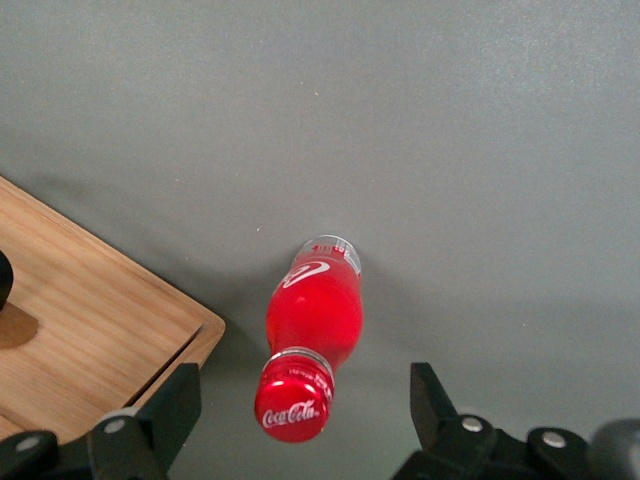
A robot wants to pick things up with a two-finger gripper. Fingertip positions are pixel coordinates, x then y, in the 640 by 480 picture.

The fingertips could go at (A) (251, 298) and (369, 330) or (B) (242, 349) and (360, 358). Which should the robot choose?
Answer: B

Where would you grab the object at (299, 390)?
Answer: [[242, 352], [358, 376]]

